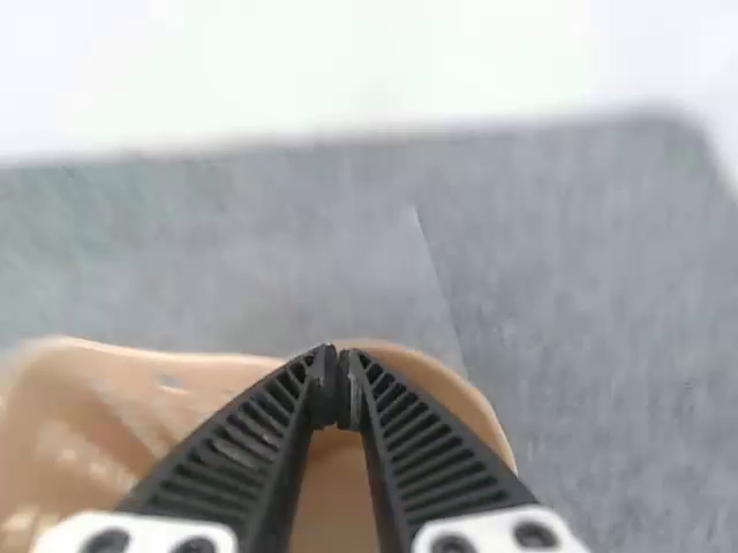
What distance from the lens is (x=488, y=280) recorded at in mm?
380

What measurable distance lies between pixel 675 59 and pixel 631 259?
0.630ft

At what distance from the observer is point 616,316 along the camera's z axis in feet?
1.258

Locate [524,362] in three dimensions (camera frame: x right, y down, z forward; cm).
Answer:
(9.8, 5.8, 35.4)

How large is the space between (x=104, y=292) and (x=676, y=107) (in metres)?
0.531

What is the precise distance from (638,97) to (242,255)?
38.7 centimetres

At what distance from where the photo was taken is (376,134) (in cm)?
42.9

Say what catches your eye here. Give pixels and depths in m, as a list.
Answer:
- pale wall [347,59]: 0.364 m

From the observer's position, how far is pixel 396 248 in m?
0.384

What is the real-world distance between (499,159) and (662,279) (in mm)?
160

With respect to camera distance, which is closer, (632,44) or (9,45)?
(9,45)

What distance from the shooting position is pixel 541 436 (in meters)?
0.332

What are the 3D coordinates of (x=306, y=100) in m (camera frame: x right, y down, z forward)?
(-0.055, -0.130, 0.385)

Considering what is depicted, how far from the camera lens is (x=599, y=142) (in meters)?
0.469

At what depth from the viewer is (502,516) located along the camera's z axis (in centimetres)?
7.6

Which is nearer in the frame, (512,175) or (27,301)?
(27,301)

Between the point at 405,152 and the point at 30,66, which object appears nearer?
the point at 30,66

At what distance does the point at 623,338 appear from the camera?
1.235 feet
